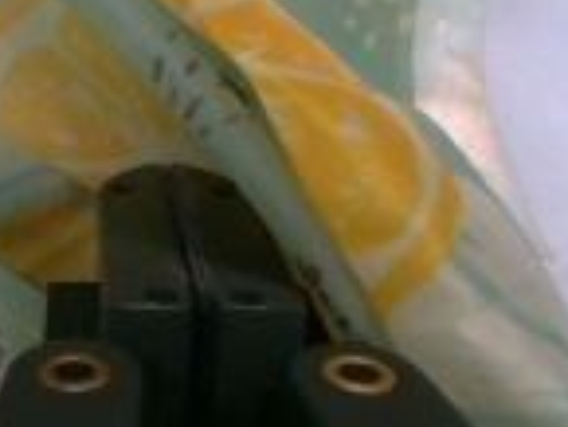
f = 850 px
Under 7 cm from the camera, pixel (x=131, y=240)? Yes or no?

no

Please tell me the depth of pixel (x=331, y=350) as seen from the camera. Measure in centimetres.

7.6 cm

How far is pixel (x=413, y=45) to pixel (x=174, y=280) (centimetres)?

6.0 cm

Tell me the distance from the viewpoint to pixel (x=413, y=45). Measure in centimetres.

12.3 cm

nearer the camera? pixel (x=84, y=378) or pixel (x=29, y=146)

pixel (x=84, y=378)

